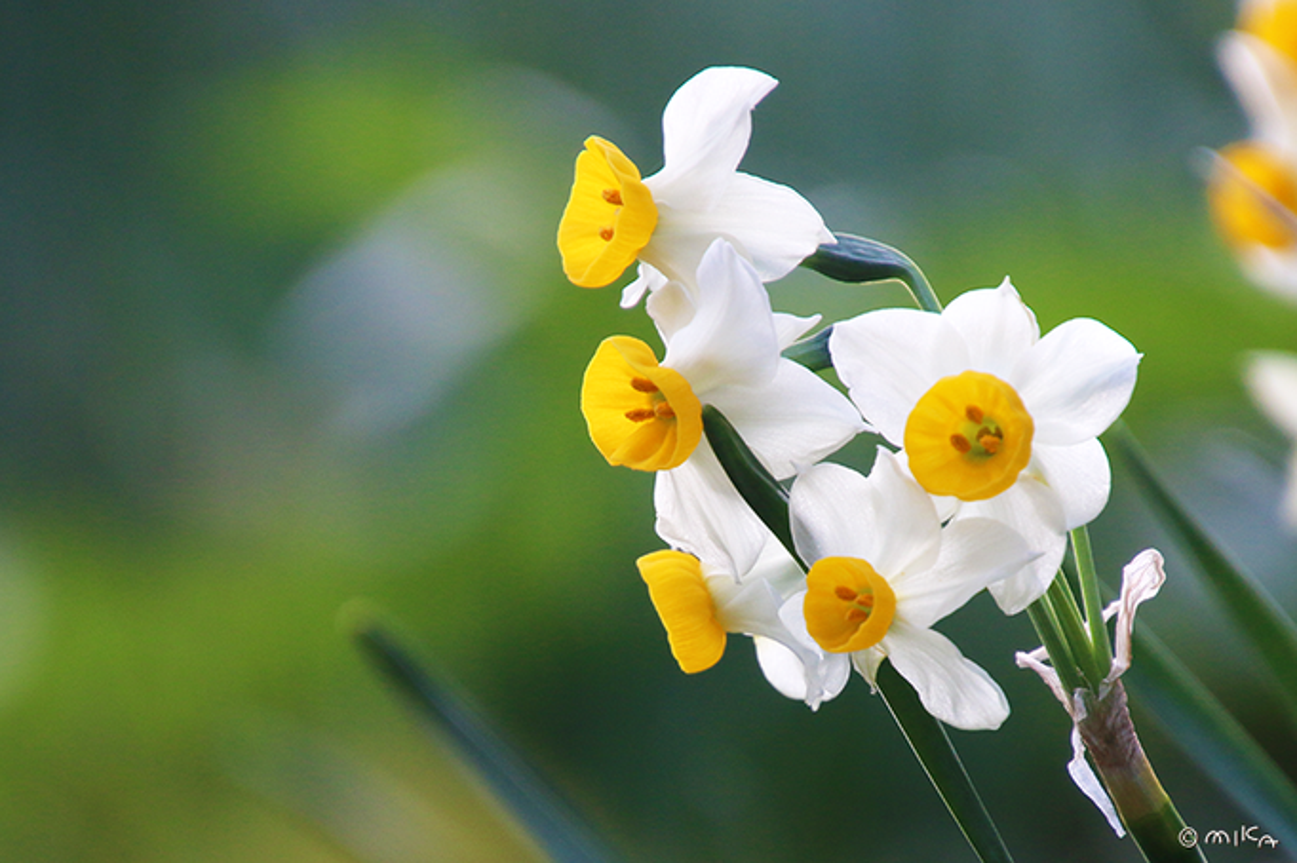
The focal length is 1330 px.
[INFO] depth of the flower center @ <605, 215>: 6.4 inches
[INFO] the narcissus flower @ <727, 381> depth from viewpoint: 5.7 inches
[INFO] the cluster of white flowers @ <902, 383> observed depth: 5.6 inches
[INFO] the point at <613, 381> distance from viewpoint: 6.0 inches
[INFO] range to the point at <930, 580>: 5.6 inches
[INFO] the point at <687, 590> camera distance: 6.3 inches
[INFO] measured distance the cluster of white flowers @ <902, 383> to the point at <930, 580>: 0.8 inches
